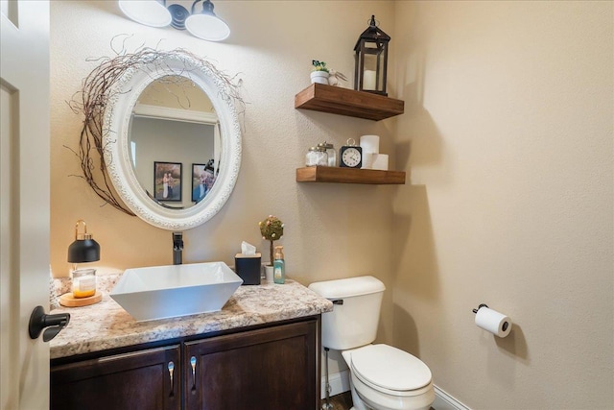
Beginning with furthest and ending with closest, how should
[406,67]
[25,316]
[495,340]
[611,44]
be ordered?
[406,67], [495,340], [611,44], [25,316]

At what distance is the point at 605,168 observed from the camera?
1.17 m

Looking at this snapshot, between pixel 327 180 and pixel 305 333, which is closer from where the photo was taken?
pixel 305 333

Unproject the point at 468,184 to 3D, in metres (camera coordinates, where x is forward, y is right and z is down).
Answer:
(1.67, 0.90, -0.11)

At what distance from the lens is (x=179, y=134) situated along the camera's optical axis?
1.59 metres

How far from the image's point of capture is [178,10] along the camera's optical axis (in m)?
1.51

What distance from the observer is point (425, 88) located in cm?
194

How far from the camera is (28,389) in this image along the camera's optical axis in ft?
2.29

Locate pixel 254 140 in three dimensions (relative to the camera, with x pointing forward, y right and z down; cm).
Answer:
(175, -30, -37)

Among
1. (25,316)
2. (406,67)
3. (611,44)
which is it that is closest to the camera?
(25,316)

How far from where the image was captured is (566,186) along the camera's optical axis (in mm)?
1281

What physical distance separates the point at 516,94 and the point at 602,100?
0.33 metres

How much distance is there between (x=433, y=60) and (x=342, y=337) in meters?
1.78

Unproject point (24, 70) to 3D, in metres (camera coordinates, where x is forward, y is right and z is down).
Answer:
(0.65, -0.61, -0.29)

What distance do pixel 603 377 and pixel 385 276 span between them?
3.92 ft

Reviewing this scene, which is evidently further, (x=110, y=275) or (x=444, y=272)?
(x=444, y=272)

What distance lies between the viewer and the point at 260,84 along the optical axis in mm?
1753

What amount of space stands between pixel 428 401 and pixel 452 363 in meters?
0.48

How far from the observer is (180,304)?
115 centimetres

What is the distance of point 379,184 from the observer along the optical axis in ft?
6.95

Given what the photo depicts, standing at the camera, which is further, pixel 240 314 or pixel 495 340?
pixel 495 340

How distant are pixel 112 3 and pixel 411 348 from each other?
2617 mm

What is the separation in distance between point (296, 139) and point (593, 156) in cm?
139
